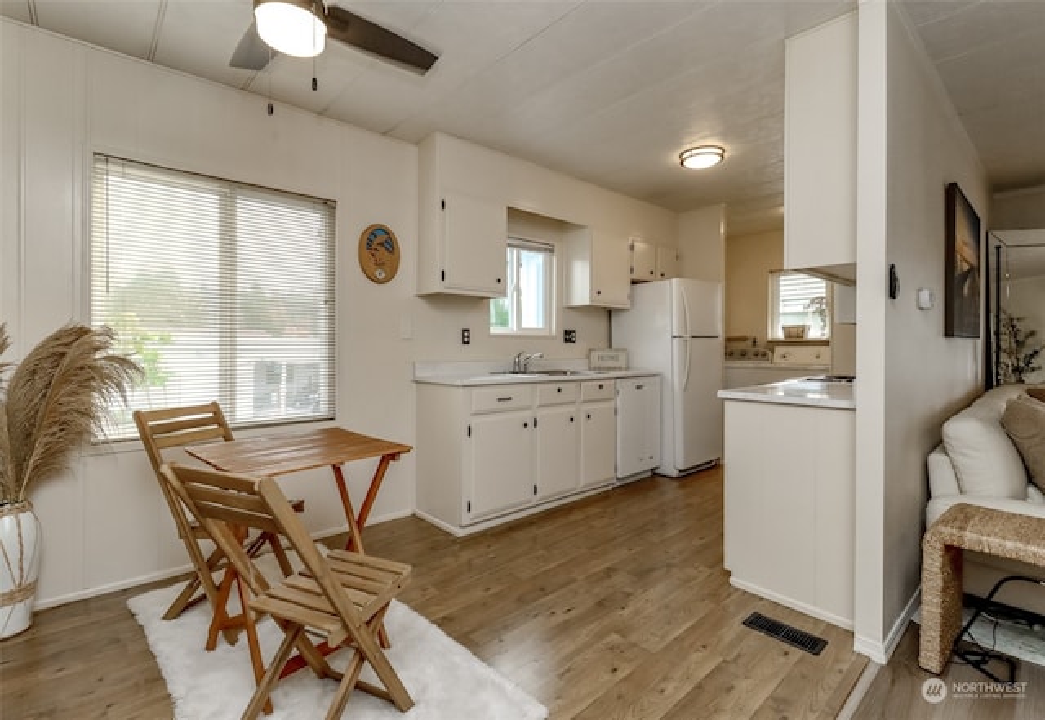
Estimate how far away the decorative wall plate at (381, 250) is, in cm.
329.7
